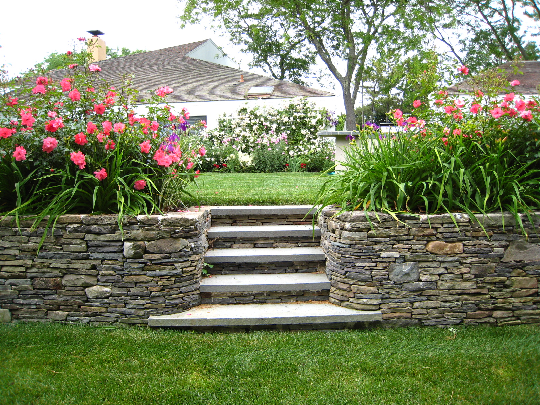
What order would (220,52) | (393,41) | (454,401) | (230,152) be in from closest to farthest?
(454,401) → (230,152) → (393,41) → (220,52)

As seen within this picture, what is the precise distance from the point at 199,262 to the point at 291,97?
1206 centimetres

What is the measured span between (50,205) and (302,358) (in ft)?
7.51

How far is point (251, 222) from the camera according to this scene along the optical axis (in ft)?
13.1

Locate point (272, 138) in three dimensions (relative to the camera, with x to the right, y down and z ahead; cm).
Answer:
(7, -184, 1059)

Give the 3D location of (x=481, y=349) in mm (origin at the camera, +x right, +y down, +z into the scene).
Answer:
(1501, 1041, 2617)

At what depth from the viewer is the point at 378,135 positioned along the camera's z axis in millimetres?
3609

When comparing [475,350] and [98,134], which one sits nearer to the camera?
[475,350]

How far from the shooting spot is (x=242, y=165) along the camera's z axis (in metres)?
9.68

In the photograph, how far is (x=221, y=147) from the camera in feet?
34.2

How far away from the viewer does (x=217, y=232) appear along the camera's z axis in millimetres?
3736

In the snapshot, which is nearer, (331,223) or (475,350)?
(475,350)

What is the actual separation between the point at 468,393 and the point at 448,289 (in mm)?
1043

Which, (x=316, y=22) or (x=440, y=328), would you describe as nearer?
(x=440, y=328)

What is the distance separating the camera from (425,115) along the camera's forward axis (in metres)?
3.89

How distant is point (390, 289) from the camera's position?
305 cm

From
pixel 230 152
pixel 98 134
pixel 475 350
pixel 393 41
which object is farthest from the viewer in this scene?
pixel 393 41

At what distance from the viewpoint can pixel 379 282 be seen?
304cm

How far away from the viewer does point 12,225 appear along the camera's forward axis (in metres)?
3.00

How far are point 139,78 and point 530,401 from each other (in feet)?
59.1

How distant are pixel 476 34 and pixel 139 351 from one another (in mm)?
26493

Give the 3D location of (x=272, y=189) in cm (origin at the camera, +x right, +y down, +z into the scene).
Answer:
(3, -18, 525)

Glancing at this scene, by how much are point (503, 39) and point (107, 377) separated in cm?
2667
